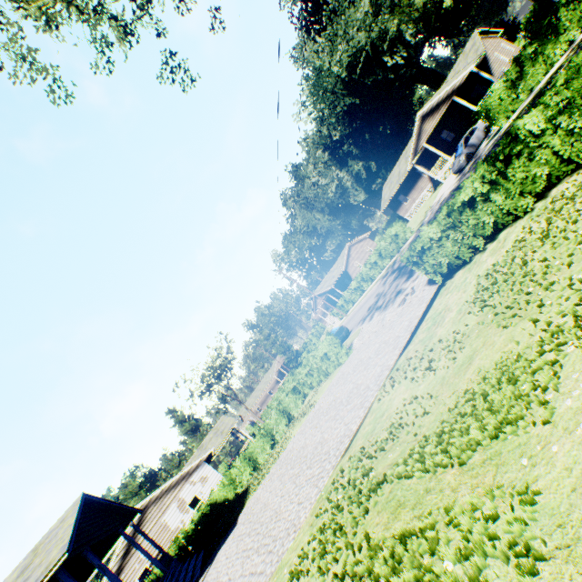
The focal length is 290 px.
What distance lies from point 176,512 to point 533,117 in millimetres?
30750

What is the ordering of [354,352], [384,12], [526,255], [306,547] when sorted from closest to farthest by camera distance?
[306,547] → [526,255] → [354,352] → [384,12]

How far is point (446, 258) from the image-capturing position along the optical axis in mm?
10461

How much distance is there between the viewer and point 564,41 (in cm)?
1683

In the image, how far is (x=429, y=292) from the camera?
38.6ft

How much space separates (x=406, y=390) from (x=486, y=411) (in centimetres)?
330

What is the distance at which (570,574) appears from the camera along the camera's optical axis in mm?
1971

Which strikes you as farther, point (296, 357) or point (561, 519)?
point (296, 357)

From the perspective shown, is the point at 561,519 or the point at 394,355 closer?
the point at 561,519

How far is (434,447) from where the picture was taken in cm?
399

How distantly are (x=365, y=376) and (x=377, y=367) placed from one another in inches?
42.1

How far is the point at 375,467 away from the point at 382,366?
546cm

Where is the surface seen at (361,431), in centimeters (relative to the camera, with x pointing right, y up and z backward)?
(188, -375, -776)

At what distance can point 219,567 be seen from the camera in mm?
10500

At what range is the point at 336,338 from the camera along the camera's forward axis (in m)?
20.2

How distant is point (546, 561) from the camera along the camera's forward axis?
209 centimetres

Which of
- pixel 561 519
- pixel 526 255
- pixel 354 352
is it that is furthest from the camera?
pixel 354 352

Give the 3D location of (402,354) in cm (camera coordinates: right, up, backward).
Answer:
(365, -207, -955)

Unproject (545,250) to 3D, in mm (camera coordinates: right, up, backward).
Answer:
(5346, 851, -6121)

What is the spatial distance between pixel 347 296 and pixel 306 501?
35.8m

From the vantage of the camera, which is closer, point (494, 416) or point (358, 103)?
point (494, 416)

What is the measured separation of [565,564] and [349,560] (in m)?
2.44

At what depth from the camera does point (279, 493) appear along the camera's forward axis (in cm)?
1040
